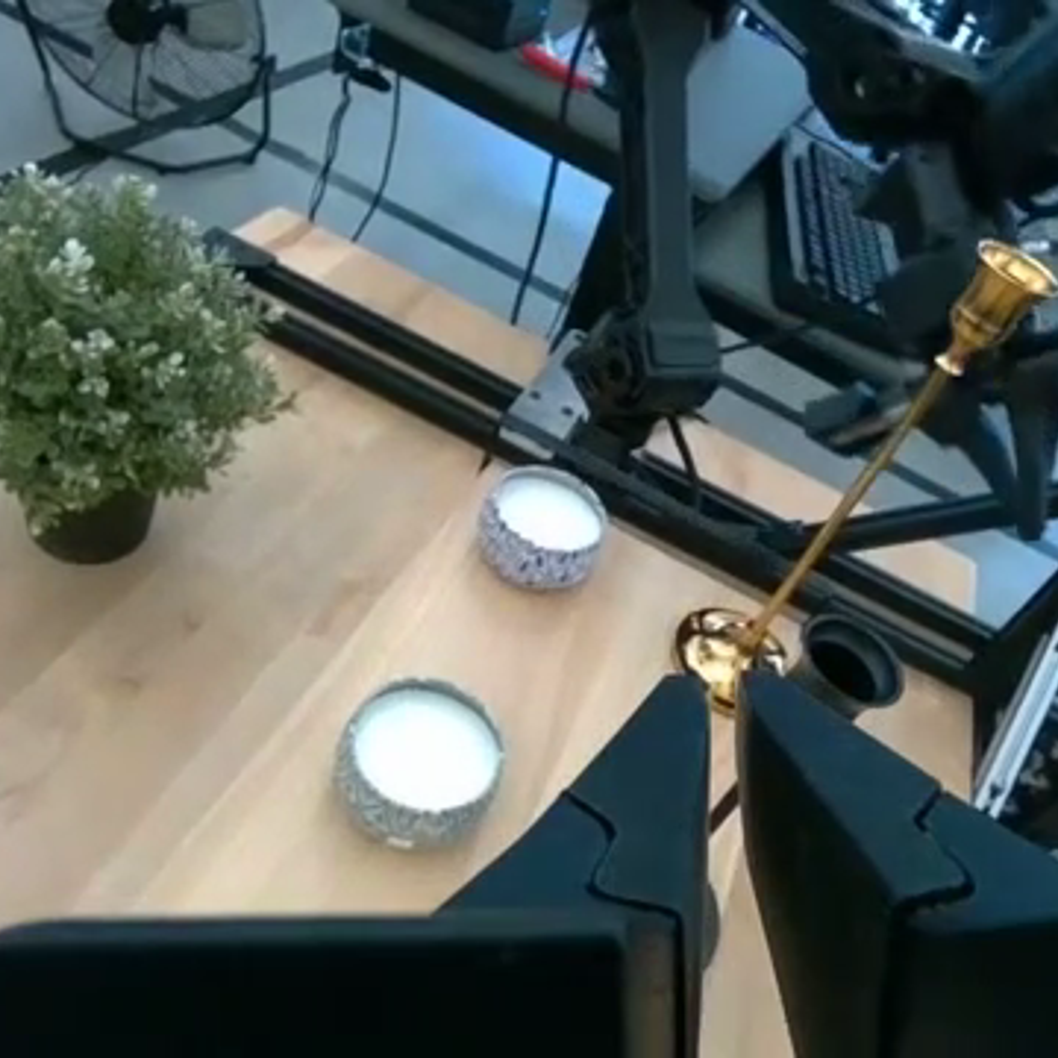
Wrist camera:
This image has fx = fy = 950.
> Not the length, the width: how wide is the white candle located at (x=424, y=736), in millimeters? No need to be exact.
53 mm.
